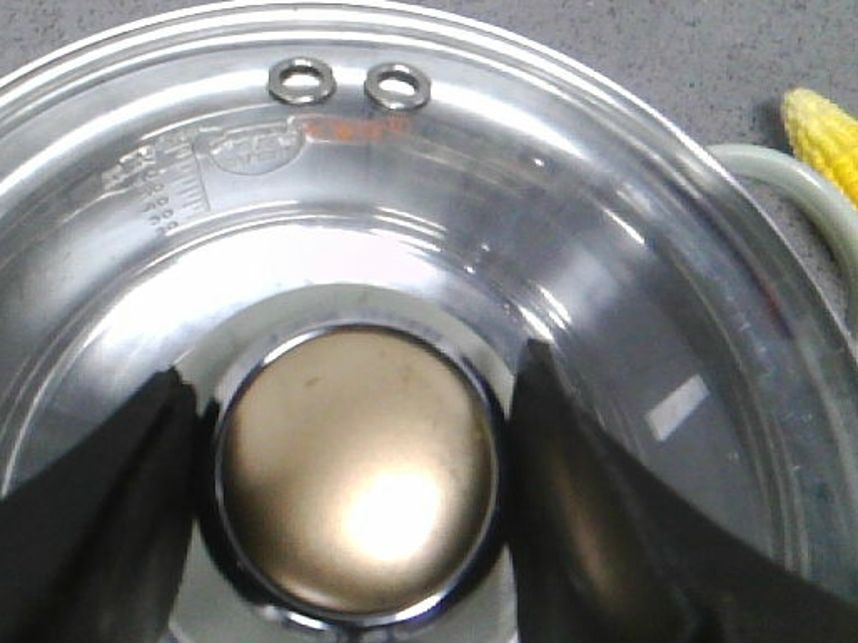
The real-world distance between the round metal knob near x=356, y=445 and the corn near x=857, y=176 is approximately 12.0 inches.
The span of the round metal knob near x=356, y=445 from edge to edge is 1.4 inches.
In this photo, of the corn near x=857, y=176 and the round metal knob near x=356, y=445, the more distant one is the corn.
